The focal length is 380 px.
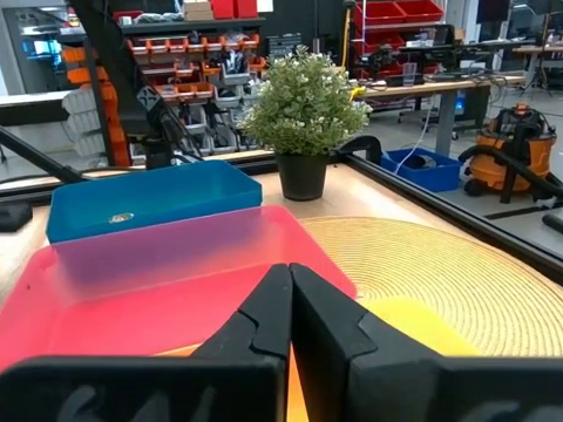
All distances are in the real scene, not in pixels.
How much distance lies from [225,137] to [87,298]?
252.4 centimetres

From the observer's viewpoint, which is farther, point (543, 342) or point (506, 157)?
point (506, 157)

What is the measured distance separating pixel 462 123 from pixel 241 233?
13.182 feet

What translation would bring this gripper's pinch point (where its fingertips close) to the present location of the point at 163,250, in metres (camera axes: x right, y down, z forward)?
(-0.133, 0.025, 0.300)

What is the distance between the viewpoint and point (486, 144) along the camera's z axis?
311.5cm

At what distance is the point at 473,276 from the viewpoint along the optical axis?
16.59 inches

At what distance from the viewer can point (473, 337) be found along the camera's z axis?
1.103 ft

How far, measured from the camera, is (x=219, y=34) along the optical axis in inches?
101.42

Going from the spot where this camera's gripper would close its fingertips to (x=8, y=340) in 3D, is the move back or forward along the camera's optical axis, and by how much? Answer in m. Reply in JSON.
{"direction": "forward", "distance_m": 0.159}

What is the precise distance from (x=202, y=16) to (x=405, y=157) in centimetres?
205.8

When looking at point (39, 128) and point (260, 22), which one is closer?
point (260, 22)

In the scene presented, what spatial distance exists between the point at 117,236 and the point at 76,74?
3.024 m

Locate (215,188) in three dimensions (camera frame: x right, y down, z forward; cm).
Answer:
(-11.4, -3.9, 64.0)

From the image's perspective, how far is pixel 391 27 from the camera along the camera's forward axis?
391.7 centimetres

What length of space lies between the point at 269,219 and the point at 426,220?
0.257m

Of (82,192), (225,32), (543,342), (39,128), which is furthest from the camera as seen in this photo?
(39,128)

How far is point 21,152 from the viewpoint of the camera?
0.625 m

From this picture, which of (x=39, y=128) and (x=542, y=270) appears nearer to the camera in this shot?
(x=542, y=270)

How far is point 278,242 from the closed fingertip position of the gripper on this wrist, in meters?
0.322

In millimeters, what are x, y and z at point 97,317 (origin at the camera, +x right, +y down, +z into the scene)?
(-186, 107, 365)

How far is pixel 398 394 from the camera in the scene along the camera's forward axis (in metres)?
0.044

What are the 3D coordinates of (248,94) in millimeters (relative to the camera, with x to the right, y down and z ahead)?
(-240, -820, 2646)

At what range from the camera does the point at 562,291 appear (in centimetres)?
39.0

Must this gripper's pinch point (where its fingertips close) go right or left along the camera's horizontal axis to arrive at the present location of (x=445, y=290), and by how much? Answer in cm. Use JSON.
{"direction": "right", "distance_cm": 16.5}

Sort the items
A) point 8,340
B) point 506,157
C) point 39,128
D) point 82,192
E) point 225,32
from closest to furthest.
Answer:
point 8,340 → point 82,192 → point 225,32 → point 506,157 → point 39,128

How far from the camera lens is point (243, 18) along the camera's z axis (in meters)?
2.548

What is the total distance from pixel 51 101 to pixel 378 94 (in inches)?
117.44
